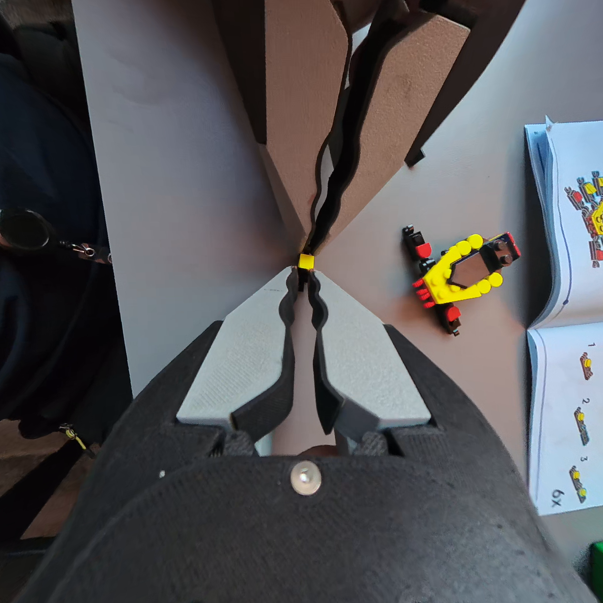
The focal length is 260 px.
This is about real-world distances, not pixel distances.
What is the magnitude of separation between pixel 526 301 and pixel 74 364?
376 mm

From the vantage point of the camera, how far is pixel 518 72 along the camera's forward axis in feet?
0.507

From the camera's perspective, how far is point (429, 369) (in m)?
0.078

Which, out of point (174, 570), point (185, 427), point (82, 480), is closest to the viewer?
point (174, 570)

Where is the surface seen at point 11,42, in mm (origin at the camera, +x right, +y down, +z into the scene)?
(-335, -300, 301)

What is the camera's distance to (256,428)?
0.069m

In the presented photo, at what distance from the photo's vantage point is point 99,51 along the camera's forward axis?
13.8 centimetres

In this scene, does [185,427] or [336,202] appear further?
[336,202]

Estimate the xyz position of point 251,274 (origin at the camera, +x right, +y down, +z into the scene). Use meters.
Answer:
(-0.030, -0.016, 0.155)

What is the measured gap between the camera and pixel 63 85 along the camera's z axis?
0.265 metres

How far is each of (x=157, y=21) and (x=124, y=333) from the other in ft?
0.564

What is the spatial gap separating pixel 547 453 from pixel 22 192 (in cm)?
39.9

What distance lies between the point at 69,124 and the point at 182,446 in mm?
319

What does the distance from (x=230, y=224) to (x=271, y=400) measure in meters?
0.114

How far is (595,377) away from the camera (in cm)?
17.2

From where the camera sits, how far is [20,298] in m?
0.180

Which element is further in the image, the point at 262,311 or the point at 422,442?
the point at 262,311

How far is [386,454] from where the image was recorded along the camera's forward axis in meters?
0.059

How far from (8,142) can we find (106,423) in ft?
0.887

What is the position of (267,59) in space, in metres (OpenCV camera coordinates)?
(-0.010, -0.072, 0.076)

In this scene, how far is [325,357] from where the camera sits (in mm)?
82

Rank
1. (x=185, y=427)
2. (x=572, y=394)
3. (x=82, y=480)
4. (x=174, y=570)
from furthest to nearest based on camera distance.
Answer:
(x=82, y=480)
(x=572, y=394)
(x=185, y=427)
(x=174, y=570)

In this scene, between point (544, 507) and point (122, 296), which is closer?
point (122, 296)
